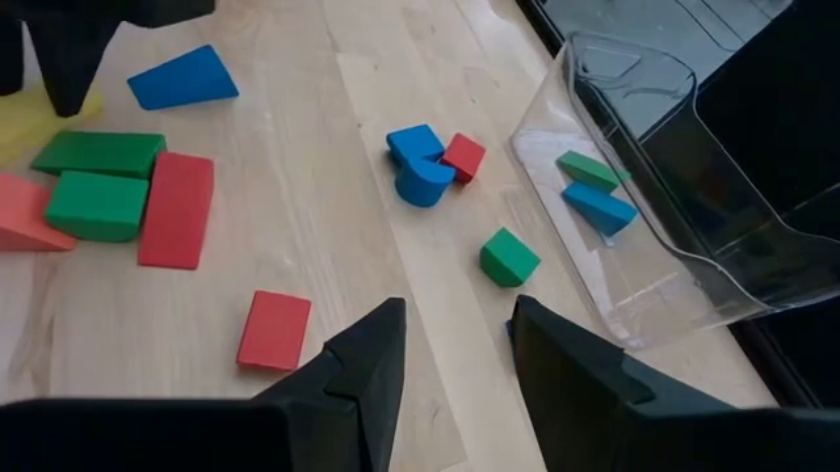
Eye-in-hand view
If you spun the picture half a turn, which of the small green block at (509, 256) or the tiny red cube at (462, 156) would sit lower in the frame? The tiny red cube.
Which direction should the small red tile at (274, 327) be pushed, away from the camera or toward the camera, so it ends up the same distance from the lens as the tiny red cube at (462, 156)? Away from the camera.
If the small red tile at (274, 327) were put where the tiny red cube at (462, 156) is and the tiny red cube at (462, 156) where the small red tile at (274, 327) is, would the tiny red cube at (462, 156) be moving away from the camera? No.
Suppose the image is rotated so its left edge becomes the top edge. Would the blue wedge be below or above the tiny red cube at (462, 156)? Above.
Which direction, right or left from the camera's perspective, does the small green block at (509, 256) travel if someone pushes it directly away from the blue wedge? Right.
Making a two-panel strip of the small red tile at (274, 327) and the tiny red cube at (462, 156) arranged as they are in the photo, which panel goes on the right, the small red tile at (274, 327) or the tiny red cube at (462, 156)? The tiny red cube.
